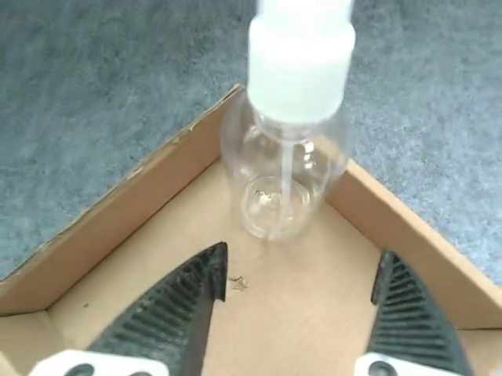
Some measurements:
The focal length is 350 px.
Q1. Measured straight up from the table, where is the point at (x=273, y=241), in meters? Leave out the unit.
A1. 0.000

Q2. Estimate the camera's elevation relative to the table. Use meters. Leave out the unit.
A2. 0.182

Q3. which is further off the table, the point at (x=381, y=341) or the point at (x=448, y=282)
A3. point at (x=381, y=341)

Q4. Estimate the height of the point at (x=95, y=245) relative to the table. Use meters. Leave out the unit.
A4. 0.020

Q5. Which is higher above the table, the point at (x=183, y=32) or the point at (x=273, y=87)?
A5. point at (x=273, y=87)

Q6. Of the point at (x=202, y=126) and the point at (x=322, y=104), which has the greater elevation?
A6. point at (x=322, y=104)

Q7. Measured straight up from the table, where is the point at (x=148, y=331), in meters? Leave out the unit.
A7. 0.093

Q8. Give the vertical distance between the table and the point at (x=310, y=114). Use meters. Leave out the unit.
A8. 0.111

